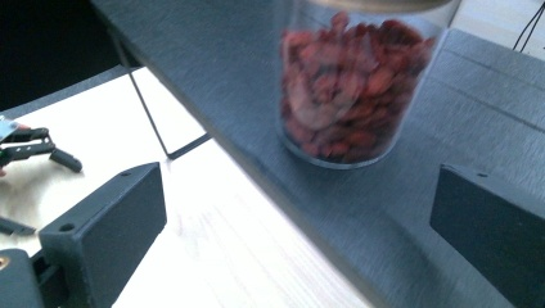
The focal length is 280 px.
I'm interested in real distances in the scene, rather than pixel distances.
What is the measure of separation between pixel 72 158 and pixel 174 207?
15.8cm

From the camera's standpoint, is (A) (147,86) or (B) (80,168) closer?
(B) (80,168)

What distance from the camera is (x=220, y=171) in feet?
1.321

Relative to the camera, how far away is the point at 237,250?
329 millimetres

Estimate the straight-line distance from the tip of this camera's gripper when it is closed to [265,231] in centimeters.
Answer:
25.0

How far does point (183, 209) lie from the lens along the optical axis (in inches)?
14.30

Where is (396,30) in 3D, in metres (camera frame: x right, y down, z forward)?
(0.042, -0.042, 0.095)

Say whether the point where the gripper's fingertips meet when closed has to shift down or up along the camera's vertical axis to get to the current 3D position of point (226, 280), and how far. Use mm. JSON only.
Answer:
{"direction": "down", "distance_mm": 134}

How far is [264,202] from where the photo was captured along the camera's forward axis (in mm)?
371

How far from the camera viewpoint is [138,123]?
46.6 centimetres

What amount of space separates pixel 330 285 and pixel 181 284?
164mm

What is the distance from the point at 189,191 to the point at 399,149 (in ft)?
0.990

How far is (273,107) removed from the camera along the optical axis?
0.158 metres

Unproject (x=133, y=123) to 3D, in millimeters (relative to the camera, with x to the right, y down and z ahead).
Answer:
(-233, -50, 467)

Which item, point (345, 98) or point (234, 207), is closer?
point (345, 98)

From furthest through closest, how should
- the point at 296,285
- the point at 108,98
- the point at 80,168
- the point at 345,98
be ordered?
the point at 108,98 > the point at 80,168 > the point at 296,285 > the point at 345,98

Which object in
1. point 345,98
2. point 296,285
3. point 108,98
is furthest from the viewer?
point 108,98

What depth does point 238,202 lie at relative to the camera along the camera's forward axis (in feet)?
1.217

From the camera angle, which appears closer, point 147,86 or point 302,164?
point 302,164

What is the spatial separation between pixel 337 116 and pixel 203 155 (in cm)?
33.2

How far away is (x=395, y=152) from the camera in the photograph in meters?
0.141

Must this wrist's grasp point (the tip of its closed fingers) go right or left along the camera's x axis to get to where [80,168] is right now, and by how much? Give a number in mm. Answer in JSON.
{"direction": "left", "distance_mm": 276}

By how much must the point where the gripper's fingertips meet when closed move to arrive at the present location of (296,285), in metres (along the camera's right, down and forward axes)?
(0.018, 0.138, 0.193)

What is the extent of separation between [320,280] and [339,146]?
0.766 feet

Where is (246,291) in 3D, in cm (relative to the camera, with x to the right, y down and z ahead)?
(-2.8, 15.0, 30.1)

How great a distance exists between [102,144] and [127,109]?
0.274 feet

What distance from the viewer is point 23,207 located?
366 millimetres
